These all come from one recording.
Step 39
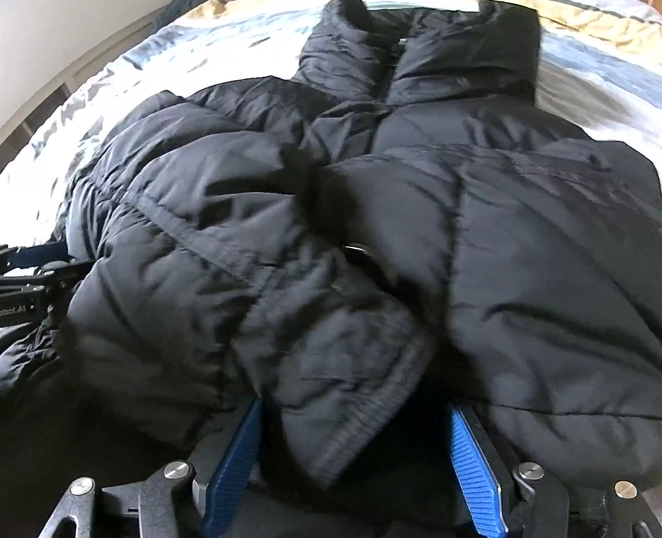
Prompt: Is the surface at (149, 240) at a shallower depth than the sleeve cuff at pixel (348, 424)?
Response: no

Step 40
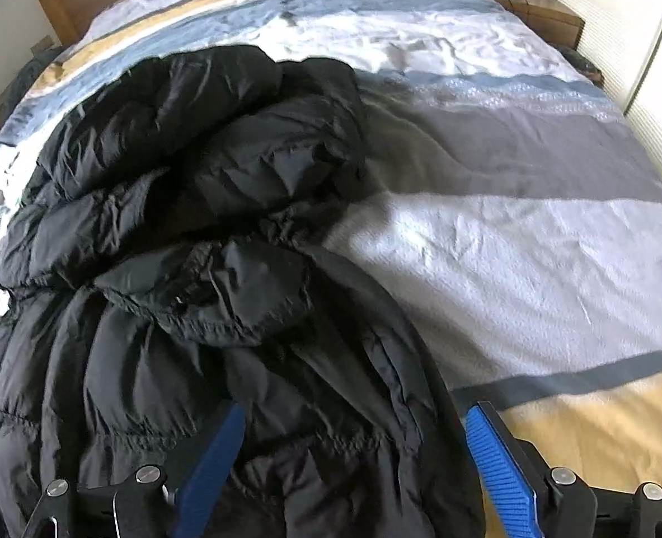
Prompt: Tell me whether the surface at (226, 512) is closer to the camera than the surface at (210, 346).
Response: yes

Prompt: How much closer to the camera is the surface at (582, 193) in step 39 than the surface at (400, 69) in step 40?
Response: 31.4 centimetres

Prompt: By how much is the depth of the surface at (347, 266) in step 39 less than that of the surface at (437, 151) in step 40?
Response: 22.0 centimetres

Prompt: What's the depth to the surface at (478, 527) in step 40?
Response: around 14.2 centimetres

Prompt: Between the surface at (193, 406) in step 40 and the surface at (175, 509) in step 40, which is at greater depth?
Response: the surface at (193, 406) in step 40

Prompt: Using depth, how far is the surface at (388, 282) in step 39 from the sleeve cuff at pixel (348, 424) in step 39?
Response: around 5.3 centimetres

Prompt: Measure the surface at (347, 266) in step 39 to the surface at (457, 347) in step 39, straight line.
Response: around 4.8 centimetres

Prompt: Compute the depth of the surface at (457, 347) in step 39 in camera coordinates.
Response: around 11.3 centimetres

